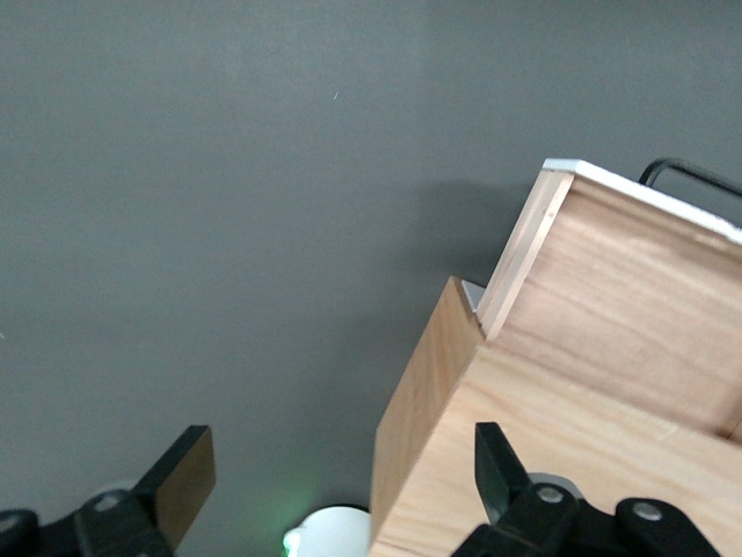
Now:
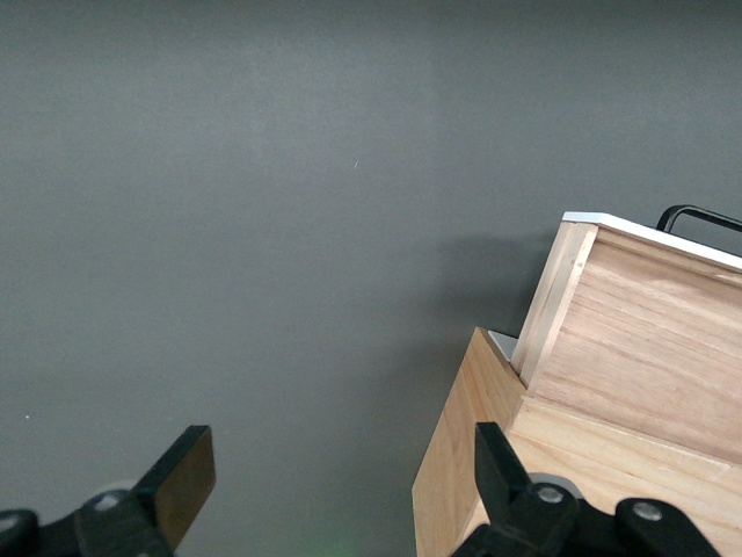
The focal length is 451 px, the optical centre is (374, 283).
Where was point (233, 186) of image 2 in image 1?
[206, 111]
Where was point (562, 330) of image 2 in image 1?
[530, 283]
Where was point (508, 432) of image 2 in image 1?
[460, 379]
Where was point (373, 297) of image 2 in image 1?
[348, 238]
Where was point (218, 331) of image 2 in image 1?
[190, 263]
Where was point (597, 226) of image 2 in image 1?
[573, 175]
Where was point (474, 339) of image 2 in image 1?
[447, 288]
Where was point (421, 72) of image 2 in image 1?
out of view
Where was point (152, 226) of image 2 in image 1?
[122, 150]
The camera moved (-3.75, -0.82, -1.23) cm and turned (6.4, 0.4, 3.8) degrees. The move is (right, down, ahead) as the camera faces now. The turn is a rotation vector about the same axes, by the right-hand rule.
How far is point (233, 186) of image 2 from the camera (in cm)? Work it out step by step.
Match in image 1: (206, 111)
Lens distortion: small
Without the rotation = (206, 111) rotated by (-6.4, -0.4, -3.8) degrees = (199, 177)
Disparity in x = 199 - 233 = -34 px
Pixels from centre = 199 - 374 = -175 px
Depth = (focal length * move right - pixels from centre * move ahead) / disparity = (451 * (-3.75) - (-175) * (-1.23)) / (-34) = (-1691.25 - 215.25) / (-34) = -1906.5 / (-34) = 56.1 cm
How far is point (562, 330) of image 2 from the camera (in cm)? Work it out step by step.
Match in image 1: (530, 283)
Lens distortion: small
Without the rotation = (530, 283) rotated by (-6.4, -0.4, -3.8) degrees = (529, 323)
Disparity in x = 529 - 562 = -33 px
Pixels from centre = 529 - 374 = 155 px
Depth = (focal length * move right - pixels from centre * move ahead) / disparity = (451 * (-3.75) - 155 * (-1.23)) / (-33) = (-1691.25 - (-190.65)) / (-33) = -1500.6 / (-33) = 45.5 cm
